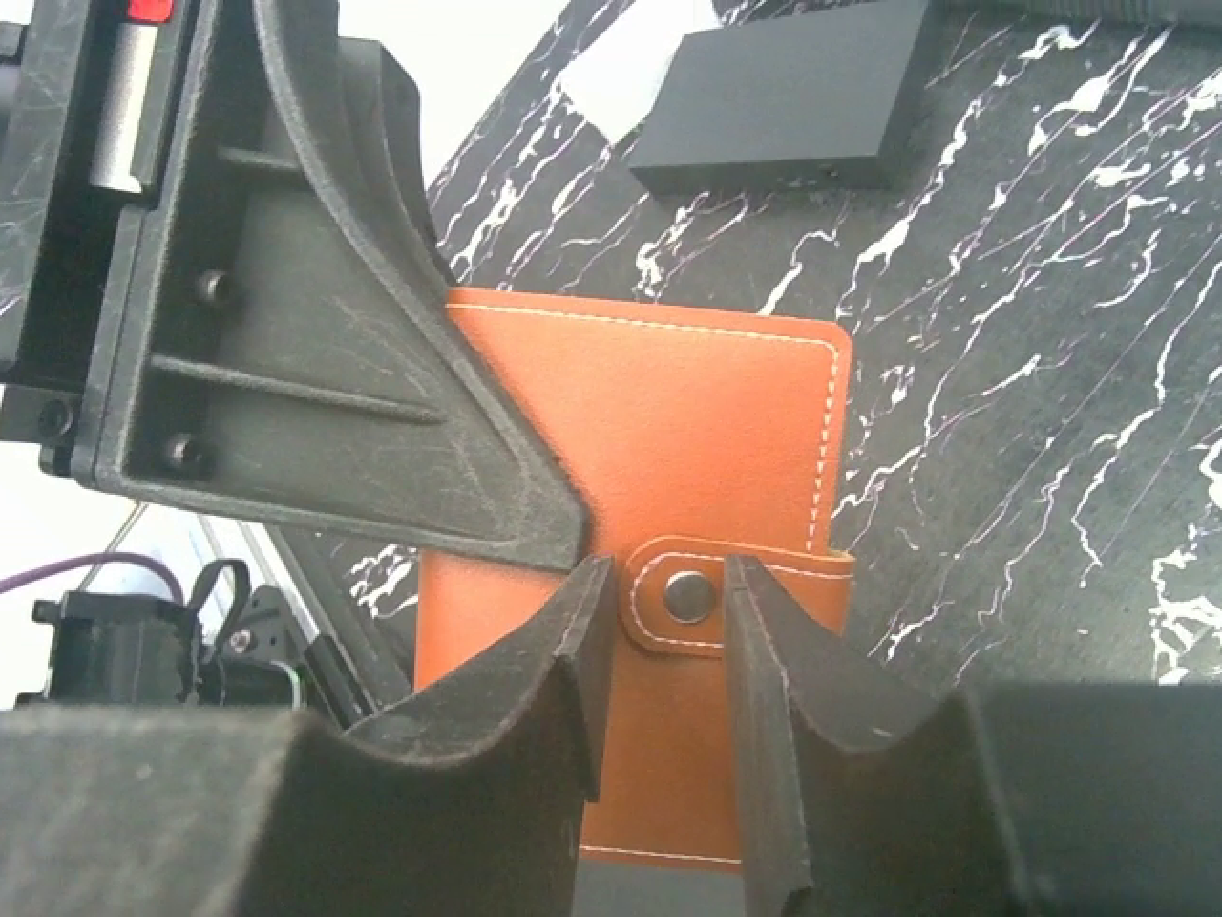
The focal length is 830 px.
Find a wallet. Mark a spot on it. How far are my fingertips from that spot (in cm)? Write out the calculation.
Where the fingertips would meet: pixel (635, 565), depth: about 14.9 cm
Wallet: pixel (680, 400), depth: about 14.7 cm
Ahead = object depth - fingertip depth = 14.7 - 14.9 = -0.2 cm
Right of the fingertips: about 0.8 cm
Down from the fingertips: about -2.9 cm
Straight-line distance = sqrt(ahead^2 + right^2 + down^2) = sqrt((-0.2)^2 + 0.8^2 + (-2.9)^2) = 3.0 cm
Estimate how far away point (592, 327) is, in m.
0.149
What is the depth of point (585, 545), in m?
0.148
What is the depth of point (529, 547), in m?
0.147
